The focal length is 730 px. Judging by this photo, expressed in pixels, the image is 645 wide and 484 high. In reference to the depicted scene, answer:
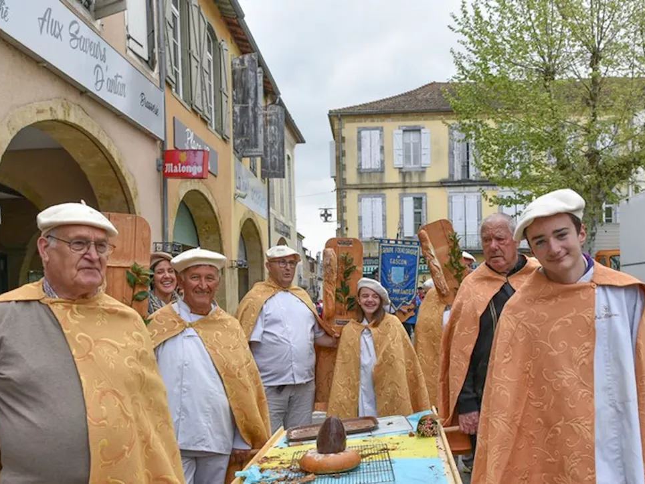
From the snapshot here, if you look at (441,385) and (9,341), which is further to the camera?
(441,385)

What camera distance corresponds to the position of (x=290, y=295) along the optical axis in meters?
5.90

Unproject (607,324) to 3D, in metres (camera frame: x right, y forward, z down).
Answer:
(1.06, 2.77, 0.31)

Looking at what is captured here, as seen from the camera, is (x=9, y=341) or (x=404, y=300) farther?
(x=404, y=300)

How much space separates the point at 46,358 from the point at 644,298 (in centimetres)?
219

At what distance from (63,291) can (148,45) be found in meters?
9.62

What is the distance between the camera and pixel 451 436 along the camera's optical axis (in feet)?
14.3

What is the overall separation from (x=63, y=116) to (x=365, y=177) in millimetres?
28643

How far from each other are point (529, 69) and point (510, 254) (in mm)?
13709

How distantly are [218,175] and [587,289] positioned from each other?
13724 millimetres

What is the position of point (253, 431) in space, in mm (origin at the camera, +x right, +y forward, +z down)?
(-386, 4101, 1064)

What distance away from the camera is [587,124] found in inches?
657

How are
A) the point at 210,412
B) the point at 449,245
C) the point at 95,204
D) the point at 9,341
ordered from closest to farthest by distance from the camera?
the point at 9,341
the point at 210,412
the point at 449,245
the point at 95,204

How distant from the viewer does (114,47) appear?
9.95 metres

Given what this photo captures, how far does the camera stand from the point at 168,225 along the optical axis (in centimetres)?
1231

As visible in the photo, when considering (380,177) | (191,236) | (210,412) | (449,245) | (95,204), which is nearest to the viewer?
(210,412)

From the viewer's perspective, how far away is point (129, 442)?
8.48ft

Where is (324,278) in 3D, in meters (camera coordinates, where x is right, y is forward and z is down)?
(0.02, 5.85, 0.29)

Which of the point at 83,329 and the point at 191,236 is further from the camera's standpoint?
the point at 191,236

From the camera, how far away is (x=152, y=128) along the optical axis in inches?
453

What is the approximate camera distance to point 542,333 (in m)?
2.90

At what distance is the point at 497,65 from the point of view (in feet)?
56.2

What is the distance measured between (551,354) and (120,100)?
8497 millimetres
